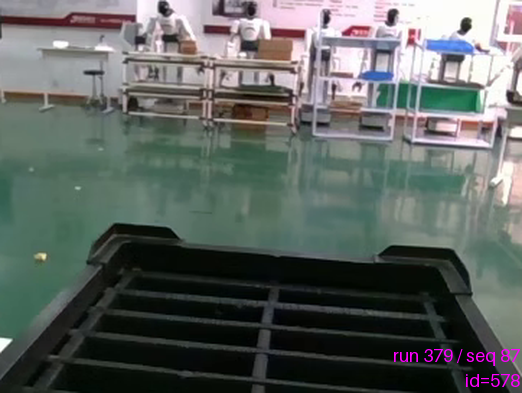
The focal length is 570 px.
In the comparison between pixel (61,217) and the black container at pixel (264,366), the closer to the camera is the black container at pixel (264,366).
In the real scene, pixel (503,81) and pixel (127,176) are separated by 379 cm, point to point.
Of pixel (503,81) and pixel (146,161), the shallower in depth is pixel (146,161).
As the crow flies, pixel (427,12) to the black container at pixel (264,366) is 629 cm.
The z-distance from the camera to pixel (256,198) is 381 cm.
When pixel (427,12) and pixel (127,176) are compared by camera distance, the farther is pixel (427,12).
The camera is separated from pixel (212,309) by 50 cm.
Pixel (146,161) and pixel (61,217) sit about 139 cm from each other.
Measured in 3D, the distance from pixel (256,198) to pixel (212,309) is 331 cm.
